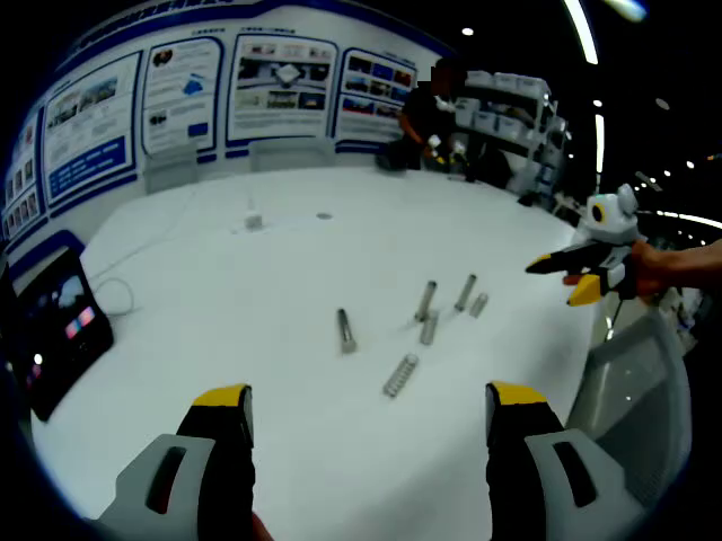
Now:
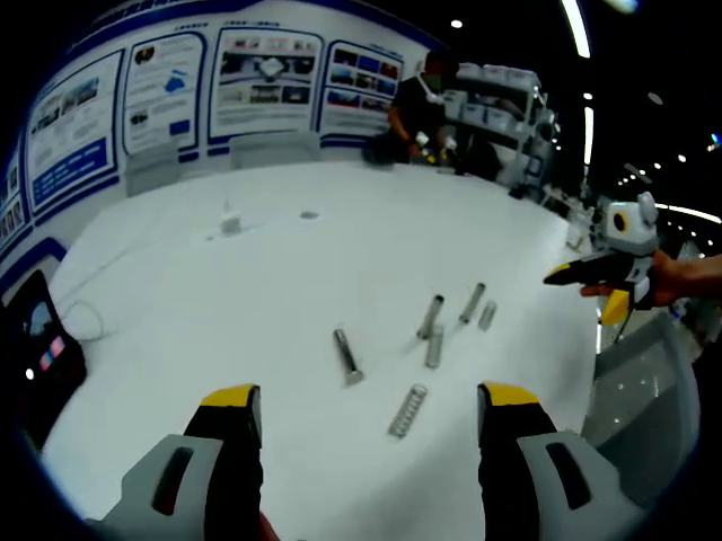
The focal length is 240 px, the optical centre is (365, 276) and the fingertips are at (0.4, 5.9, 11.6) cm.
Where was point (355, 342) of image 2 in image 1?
[355, 321]
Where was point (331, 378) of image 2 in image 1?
[333, 348]
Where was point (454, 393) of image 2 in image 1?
[444, 366]
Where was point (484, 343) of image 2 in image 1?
[476, 327]
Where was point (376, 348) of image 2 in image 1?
[374, 327]
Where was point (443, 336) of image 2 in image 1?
[438, 319]
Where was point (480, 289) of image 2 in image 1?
[471, 279]
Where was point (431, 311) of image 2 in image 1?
[426, 295]
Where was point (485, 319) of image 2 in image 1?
[477, 307]
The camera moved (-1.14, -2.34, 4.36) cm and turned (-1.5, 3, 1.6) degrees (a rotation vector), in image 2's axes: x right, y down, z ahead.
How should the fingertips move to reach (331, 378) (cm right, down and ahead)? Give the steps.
Match in image 1: (333, 348)
Lens distortion: too large to triangulate
Estimated depth ≈ 20.5 cm
Right of the camera ≈ -3.2 cm
Down from the camera ≈ 9.4 cm
Offset = (right, down, depth) − fingertips = (-3.2, 9.4, 20.5) − (0.4, 5.9, 11.6) = (-3.6, 3.5, 8.9) cm
Between the fingers? no
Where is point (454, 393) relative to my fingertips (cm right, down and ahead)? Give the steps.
Match in image 1: (444, 366)
Lens distortion: too large to triangulate
Estimated depth ≈ 20.3 cm
Right of the camera ≈ 8.7 cm
Down from the camera ≈ 11.5 cm
Offset = (right, down, depth) − fingertips = (8.7, 11.5, 20.3) − (0.4, 5.9, 11.6) = (8.3, 5.6, 8.7) cm
Between the fingers? no
